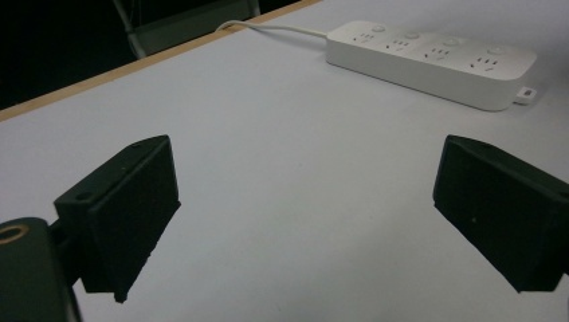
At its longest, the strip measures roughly twenty centimetres.
